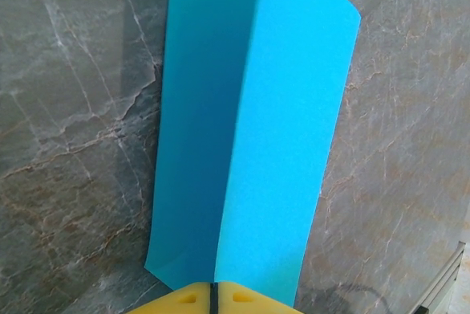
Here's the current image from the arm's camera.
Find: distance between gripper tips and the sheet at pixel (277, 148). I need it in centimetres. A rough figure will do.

5 centimetres.

